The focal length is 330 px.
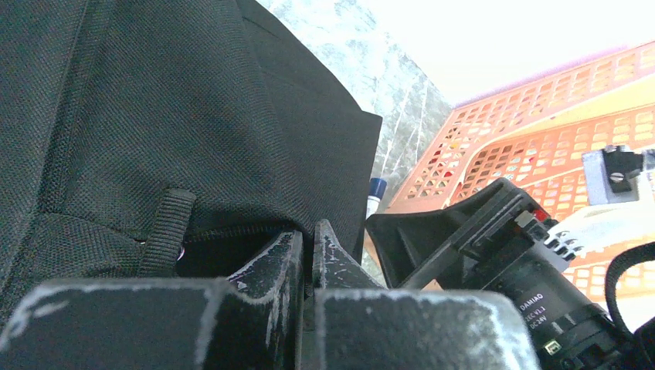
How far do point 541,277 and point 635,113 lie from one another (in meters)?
0.377

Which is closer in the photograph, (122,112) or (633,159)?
(122,112)

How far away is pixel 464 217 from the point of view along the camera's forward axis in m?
0.209

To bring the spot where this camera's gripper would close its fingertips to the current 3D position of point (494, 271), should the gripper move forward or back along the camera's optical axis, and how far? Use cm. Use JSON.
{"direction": "forward", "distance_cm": 4.6}

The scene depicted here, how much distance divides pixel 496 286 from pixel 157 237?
18.5cm

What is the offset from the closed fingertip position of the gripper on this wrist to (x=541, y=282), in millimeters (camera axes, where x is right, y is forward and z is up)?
(129, 40, -37)

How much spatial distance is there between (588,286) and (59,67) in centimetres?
64.9

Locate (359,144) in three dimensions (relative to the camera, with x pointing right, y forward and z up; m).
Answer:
(0.025, 0.257, 0.033)

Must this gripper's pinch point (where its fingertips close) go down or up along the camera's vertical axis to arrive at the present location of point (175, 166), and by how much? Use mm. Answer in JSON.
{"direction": "up", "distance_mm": 26}

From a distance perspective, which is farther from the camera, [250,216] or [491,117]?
[491,117]

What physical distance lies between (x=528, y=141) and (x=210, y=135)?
51.1cm

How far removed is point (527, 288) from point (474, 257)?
0.032 m

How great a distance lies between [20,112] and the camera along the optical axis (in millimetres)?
116

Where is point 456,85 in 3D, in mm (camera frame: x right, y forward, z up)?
(215, 548, 169)

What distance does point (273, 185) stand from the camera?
147 millimetres

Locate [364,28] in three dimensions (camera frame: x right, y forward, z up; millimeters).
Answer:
(53, 463, 222)

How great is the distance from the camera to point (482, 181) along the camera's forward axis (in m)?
0.498

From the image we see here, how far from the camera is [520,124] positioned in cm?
41.2

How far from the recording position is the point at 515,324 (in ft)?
0.107

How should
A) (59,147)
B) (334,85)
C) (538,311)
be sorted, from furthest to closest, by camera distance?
(334,85) → (538,311) → (59,147)

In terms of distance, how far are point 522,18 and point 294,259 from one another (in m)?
0.489

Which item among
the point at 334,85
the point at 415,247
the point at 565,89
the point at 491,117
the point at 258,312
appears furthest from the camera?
the point at 491,117

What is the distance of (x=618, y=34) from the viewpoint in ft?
1.346

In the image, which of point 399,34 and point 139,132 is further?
point 399,34

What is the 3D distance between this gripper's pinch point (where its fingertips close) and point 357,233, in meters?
0.097

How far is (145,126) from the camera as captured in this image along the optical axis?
0.135 metres

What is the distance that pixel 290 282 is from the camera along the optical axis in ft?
0.269
